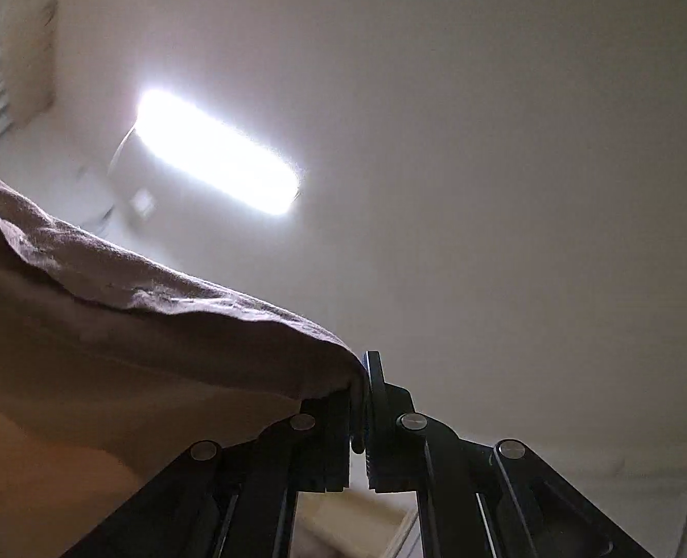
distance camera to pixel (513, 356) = 0.640 meters
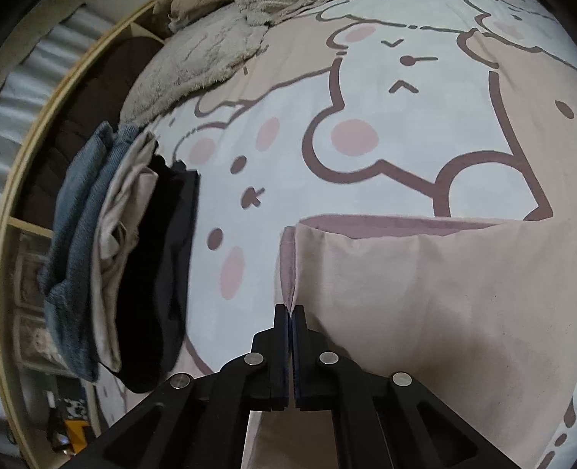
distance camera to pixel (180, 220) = 0.248 meters
